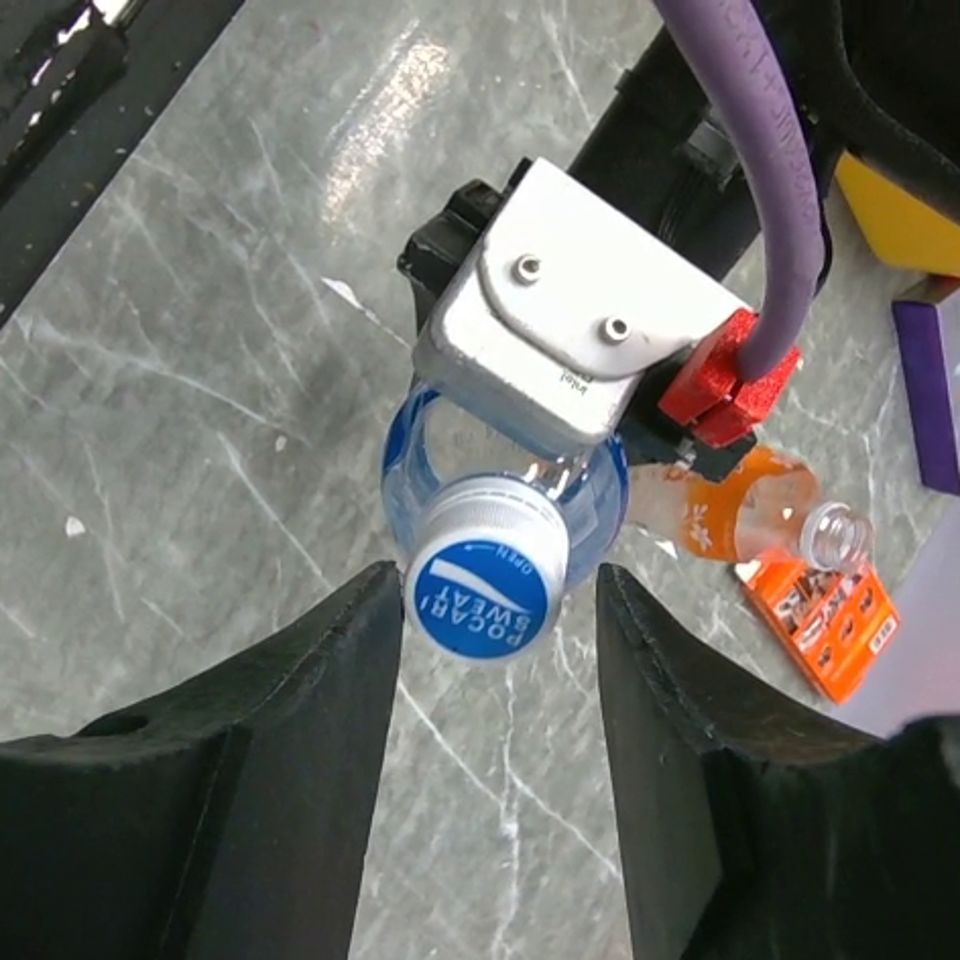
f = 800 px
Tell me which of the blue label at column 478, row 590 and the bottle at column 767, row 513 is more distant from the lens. the bottle
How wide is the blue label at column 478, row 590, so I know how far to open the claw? 0.024 m
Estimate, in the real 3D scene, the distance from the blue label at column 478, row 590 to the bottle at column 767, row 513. 0.239 m
